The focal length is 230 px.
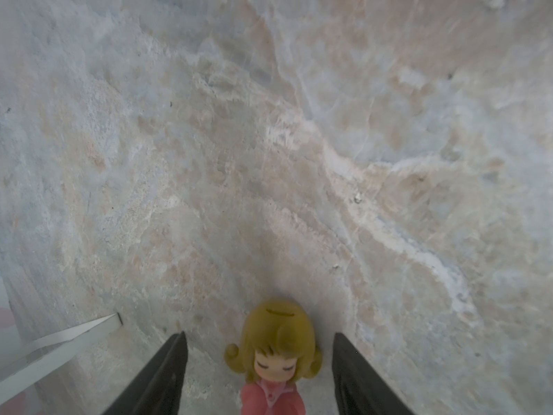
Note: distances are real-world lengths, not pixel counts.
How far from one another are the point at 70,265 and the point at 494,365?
0.32m

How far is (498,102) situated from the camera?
0.289ft

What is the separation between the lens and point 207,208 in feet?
0.47

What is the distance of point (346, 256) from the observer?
11.5cm

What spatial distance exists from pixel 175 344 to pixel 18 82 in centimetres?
28.3

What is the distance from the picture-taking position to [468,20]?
87mm

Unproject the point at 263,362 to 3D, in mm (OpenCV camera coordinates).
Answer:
(-6, 65, 102)

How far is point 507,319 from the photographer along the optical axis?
0.10m

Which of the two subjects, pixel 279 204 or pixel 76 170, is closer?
pixel 279 204

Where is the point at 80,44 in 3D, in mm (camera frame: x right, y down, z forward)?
(-143, -111, 160)

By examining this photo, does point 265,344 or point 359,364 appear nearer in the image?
point 359,364

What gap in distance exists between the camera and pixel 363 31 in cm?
9.9

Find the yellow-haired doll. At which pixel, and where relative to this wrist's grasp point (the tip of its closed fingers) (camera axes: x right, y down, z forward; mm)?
(278, 359), offset (9, 9, 8)

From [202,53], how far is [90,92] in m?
0.11

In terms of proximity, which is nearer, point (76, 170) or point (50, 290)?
point (76, 170)

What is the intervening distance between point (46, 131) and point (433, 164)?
291 mm

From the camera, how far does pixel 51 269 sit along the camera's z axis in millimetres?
234

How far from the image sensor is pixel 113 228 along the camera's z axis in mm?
180
